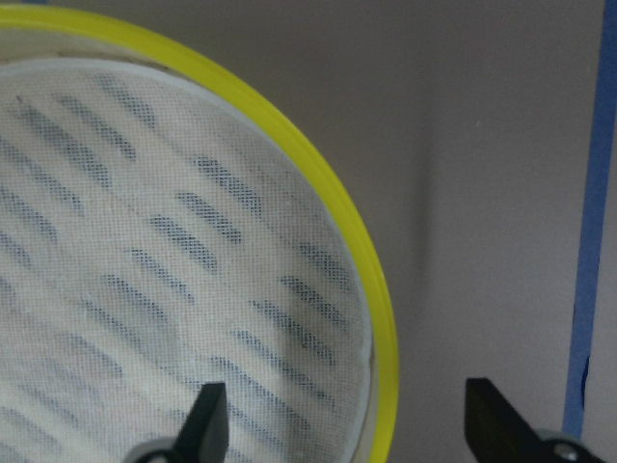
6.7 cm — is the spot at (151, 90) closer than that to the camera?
nope
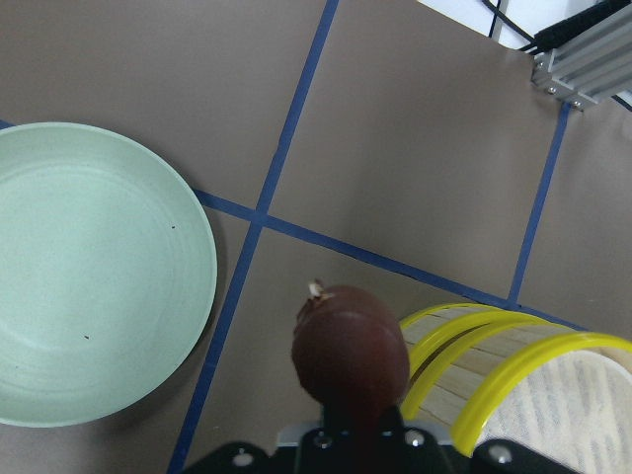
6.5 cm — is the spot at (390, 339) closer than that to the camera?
nope
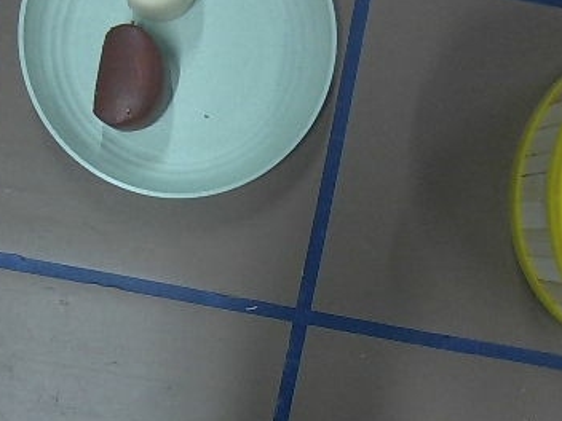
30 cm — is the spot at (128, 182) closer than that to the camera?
nope
